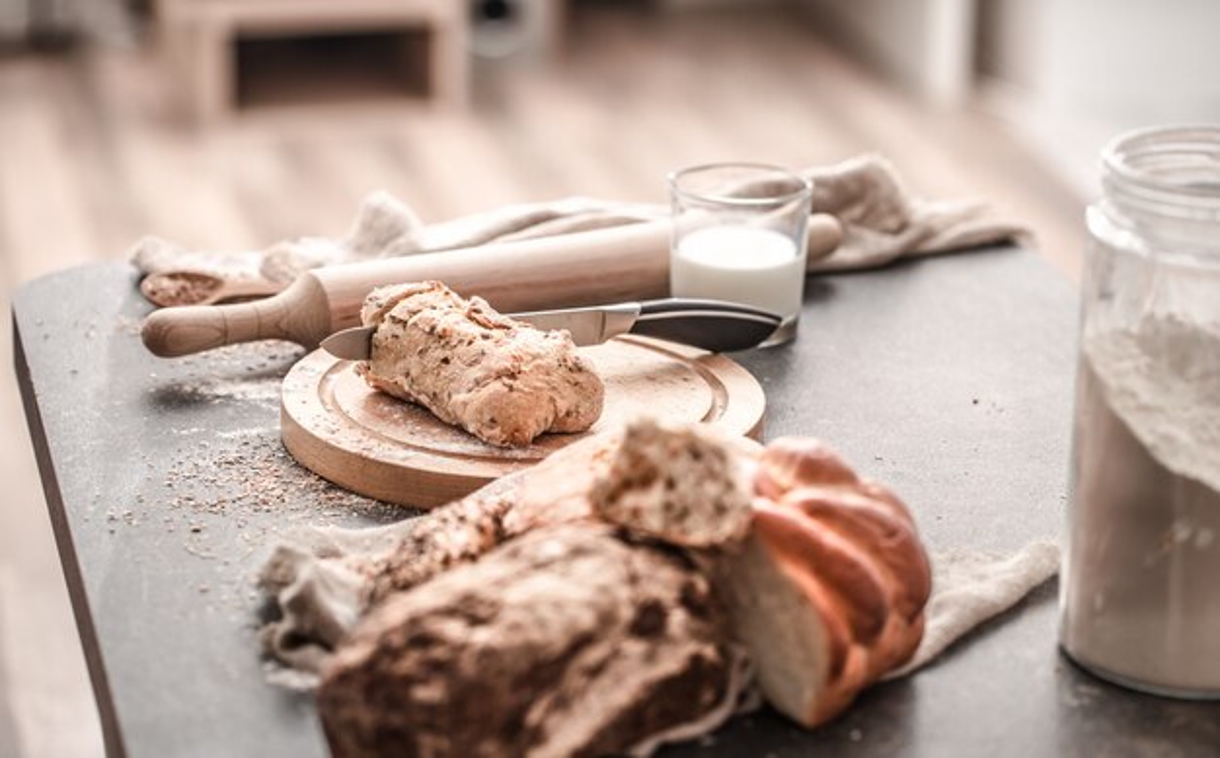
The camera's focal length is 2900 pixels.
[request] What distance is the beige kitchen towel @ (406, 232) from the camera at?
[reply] Its depth is about 1.69 meters.
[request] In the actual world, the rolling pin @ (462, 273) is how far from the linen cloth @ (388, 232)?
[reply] Roughly 0.14 meters.
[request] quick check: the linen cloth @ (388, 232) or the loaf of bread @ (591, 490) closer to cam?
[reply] Should be the loaf of bread.
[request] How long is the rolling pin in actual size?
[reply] About 0.38 meters, I think.
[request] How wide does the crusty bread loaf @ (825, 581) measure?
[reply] Something like 0.09 meters.
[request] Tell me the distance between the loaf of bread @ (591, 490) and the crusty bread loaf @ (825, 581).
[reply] About 0.11 meters apart.
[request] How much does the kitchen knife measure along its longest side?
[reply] Around 0.24 meters, longest side.
